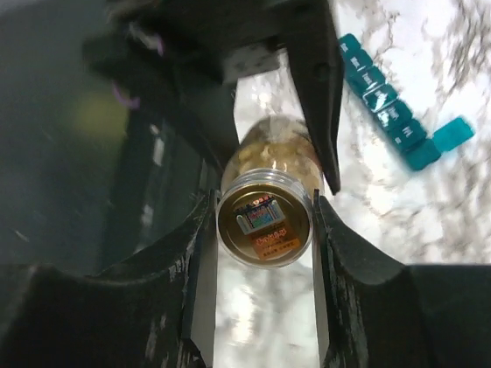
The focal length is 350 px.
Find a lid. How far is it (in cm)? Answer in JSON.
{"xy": [263, 212], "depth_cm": 13.3}
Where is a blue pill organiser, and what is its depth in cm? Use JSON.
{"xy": [418, 149], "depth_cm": 41.4}
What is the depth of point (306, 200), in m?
0.138
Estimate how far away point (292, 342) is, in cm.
39.1
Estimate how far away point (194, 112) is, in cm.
16.2
